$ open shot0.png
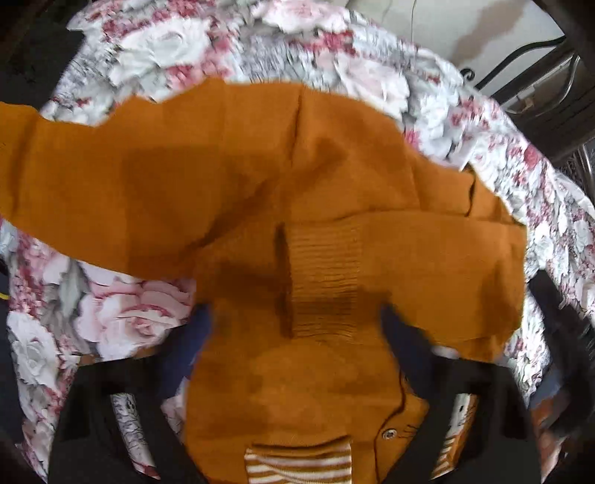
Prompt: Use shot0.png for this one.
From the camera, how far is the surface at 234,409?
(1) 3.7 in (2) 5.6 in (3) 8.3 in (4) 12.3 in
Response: (1) 3.7 in

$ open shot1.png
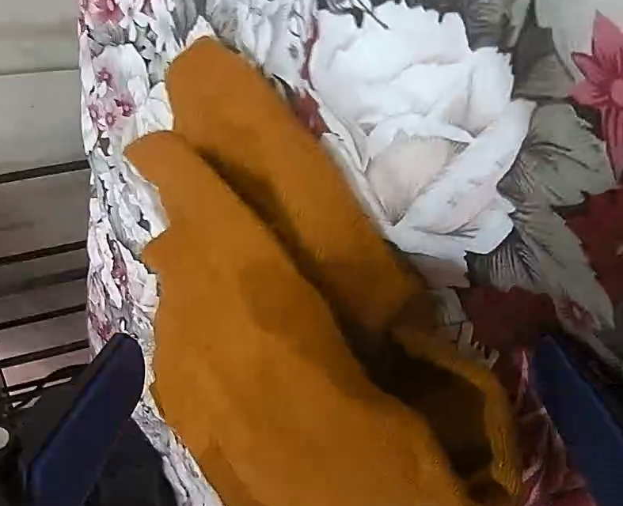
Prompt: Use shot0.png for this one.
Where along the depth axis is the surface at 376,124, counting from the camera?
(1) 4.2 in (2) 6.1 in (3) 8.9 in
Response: (1) 4.2 in

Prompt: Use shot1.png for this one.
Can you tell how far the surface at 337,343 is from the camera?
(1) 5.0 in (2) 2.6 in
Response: (1) 5.0 in

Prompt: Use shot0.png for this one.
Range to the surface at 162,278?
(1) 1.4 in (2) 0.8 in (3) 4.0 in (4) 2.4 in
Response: (3) 4.0 in

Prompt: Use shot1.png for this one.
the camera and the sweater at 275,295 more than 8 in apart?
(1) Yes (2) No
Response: (2) No

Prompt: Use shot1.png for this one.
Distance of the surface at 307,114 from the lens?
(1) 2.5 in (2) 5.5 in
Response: (2) 5.5 in

